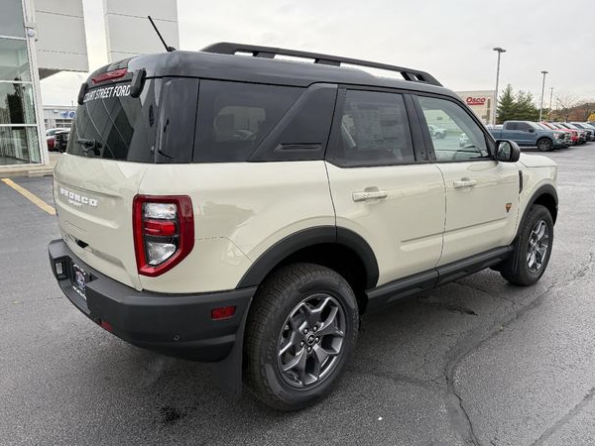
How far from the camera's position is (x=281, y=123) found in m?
2.49

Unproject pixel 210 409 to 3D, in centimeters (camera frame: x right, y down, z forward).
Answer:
(-50, 107, 268)

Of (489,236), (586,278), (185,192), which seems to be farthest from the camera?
(586,278)

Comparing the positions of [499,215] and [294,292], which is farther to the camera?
[499,215]

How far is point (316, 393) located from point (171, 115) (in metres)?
1.71

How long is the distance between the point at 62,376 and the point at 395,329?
2.39 metres

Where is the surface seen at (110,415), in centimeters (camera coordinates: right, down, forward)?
(-104, 108, 261)

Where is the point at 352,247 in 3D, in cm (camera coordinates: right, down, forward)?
(32, 14, 271)

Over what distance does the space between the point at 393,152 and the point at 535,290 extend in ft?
8.17

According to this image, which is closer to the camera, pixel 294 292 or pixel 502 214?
pixel 294 292

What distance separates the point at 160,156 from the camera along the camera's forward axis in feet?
7.03

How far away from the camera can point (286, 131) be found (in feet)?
8.21

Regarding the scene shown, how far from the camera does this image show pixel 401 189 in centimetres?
294

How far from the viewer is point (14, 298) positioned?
434 cm

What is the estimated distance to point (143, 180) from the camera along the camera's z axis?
2.11 meters

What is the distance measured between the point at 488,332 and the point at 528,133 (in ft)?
87.4

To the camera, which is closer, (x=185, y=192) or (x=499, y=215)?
(x=185, y=192)

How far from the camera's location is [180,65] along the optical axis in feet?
7.24

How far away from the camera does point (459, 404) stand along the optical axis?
8.83 feet

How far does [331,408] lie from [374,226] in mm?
1086

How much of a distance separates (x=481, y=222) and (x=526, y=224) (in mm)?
859

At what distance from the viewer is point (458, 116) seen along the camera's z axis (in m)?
3.71

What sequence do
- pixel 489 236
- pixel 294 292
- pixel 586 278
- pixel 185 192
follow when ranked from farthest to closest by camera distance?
pixel 586 278, pixel 489 236, pixel 294 292, pixel 185 192
